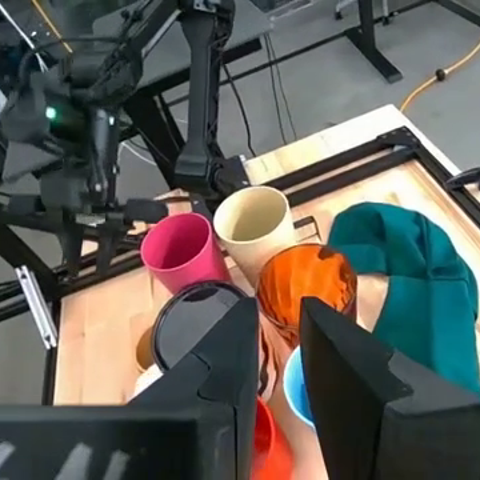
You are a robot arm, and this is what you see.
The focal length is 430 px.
### I want to know the distance between the gripper fingertips and the blue cup at (294, 391). (in cm)
24 centimetres away.

